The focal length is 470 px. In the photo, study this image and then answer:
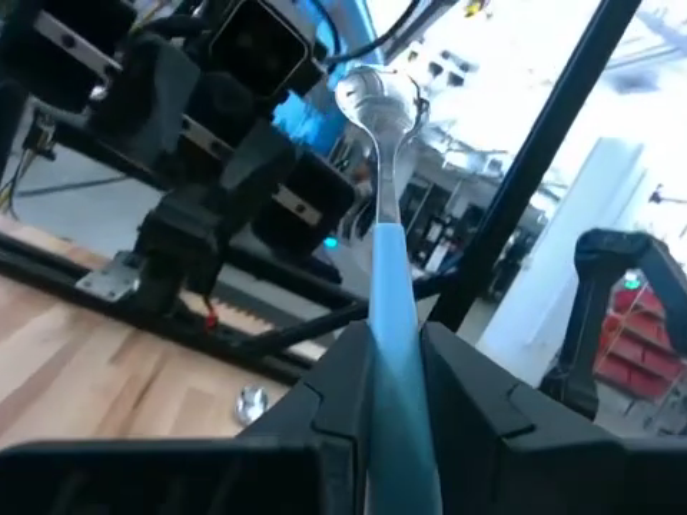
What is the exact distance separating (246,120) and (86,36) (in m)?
0.09

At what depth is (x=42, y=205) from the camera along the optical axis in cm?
306.5

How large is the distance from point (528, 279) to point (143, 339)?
3.52 meters

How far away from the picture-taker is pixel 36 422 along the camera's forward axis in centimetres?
36.5

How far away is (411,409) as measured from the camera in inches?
3.45

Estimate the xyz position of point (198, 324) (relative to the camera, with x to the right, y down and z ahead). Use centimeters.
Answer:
(-18.8, 8.7, 60.5)

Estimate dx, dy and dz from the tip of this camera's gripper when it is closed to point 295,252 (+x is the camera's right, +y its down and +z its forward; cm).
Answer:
(-4.3, -2.3, 19.2)

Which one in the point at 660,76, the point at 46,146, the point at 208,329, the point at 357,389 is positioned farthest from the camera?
the point at 660,76

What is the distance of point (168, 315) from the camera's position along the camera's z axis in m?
0.59

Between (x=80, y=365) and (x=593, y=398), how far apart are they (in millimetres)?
659

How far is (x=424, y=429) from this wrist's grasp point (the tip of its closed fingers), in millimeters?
26

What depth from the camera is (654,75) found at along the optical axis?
129.61 inches

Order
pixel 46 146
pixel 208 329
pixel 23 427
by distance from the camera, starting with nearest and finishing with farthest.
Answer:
pixel 23 427 < pixel 208 329 < pixel 46 146

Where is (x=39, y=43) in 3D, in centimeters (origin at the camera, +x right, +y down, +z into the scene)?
(-14.6, -10.3, 22.5)

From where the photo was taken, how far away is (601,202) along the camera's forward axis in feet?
11.21

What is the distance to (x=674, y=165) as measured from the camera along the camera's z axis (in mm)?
3850

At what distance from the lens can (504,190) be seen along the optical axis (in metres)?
0.59

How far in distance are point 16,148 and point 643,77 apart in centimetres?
394.8

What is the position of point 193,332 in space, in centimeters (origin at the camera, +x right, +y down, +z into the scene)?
(-18.8, 9.5, 58.6)

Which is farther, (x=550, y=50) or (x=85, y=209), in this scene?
(x=550, y=50)

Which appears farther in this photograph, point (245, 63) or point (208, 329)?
point (208, 329)

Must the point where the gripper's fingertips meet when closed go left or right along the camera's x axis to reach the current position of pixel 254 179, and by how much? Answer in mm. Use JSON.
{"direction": "left", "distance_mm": 59}

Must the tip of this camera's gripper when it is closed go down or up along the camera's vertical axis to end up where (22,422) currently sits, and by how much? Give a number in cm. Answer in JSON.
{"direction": "down", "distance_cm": 10.8}

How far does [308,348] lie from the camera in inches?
28.43

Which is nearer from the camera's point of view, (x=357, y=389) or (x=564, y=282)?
(x=357, y=389)

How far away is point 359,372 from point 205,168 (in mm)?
215

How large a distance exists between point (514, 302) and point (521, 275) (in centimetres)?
22.5
